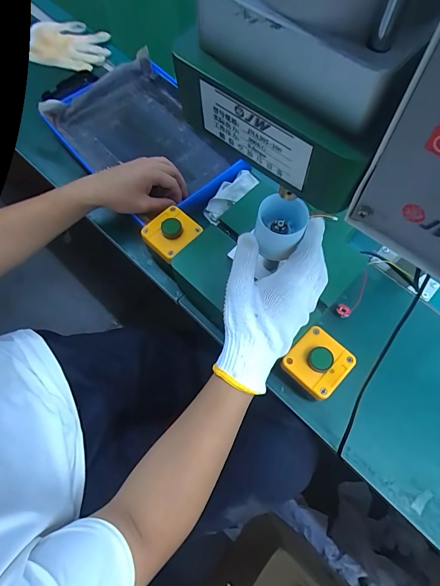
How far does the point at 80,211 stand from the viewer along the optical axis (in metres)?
0.509

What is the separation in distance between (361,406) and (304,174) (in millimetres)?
366

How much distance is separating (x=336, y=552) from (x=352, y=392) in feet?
2.607

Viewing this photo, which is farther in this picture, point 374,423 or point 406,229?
point 374,423

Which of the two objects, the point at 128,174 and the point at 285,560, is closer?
the point at 128,174

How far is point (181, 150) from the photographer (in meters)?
0.617

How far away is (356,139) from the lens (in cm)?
16.7

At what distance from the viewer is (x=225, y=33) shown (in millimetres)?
182

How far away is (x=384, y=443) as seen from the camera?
442 millimetres

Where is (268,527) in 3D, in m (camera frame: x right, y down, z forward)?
(0.144, 0.693, 1.033)

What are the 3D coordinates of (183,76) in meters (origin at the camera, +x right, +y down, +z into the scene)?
(-0.021, -0.127, 0.205)

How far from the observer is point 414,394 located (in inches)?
18.29

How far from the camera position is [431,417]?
45.4cm

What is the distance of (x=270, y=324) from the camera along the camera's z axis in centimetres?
36.0

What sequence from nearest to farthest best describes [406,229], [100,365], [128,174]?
[406,229] → [128,174] → [100,365]

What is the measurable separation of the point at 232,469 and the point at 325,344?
195 mm

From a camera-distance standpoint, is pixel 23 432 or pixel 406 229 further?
pixel 23 432

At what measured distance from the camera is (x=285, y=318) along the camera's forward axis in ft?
1.194

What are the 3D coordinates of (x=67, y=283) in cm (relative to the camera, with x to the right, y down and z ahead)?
(-59.6, -3.7, 136.6)

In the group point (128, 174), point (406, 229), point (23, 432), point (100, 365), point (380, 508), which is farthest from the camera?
point (380, 508)

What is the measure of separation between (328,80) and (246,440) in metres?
0.408

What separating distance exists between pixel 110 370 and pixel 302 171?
0.497 m

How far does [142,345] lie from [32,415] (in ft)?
0.689
